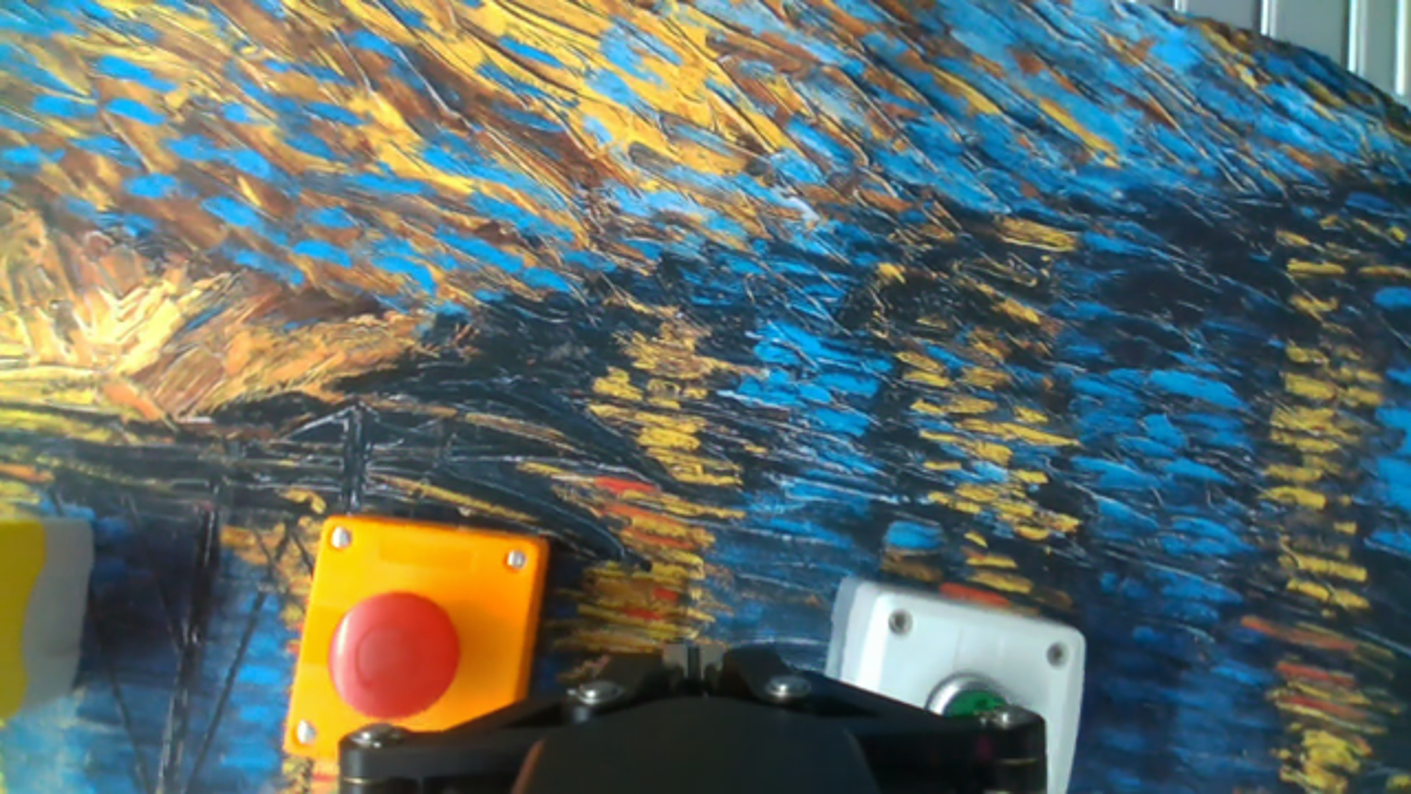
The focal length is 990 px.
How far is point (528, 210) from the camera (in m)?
0.409
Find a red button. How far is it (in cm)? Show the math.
Pixel: (393, 653)
Edges: (329, 656), (459, 656)
Span in pixels = 459 − 329 = 130 px
Physical span ≈ 3.9 cm
Depth = focal length × physical span / span in pixels = 990 × 3.9 / 130 = 29.7 cm
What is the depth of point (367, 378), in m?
0.399
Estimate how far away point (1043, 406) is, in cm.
40.8
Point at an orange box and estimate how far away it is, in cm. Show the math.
Pixel: (428, 592)
Edges: (303, 629), (530, 664)
Span in pixels = √((530 − 303)² + (664 − 629)²) = 230 px
Physical span ≈ 7.4 cm
Depth = focal length × physical span / span in pixels = 990 × 7.4 / 230 = 31.9 cm
